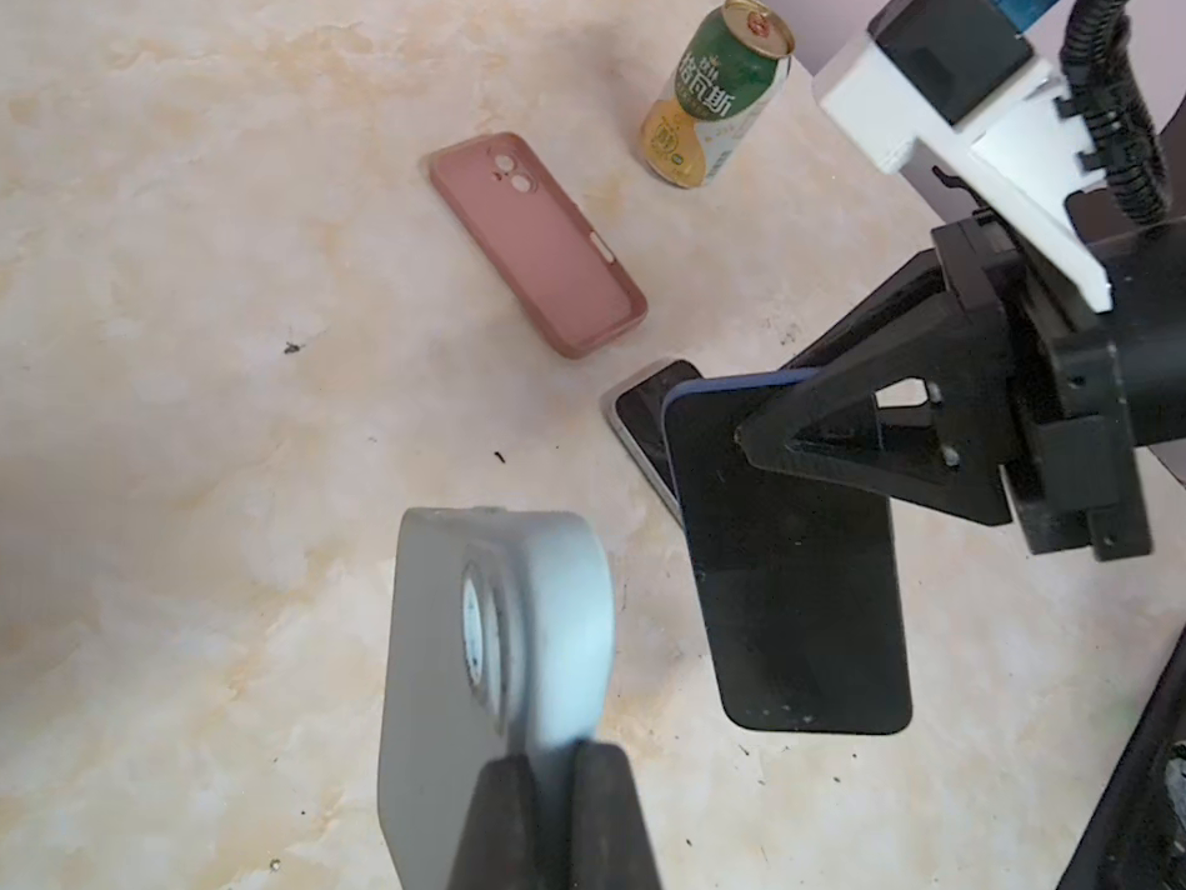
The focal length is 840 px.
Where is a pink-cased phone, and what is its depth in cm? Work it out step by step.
Location: (489, 174)
Edges: (466, 143), (611, 341)
Size in pixels = √((611 - 466)² + (341 - 143)²) = 245 px
Real size ≈ 15.4 cm
Depth = focal length × real size / size in pixels = 840 × 15.4 / 245 = 52.8 cm
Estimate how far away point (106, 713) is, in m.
0.307
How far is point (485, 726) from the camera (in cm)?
10.2
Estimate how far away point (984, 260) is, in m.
0.251
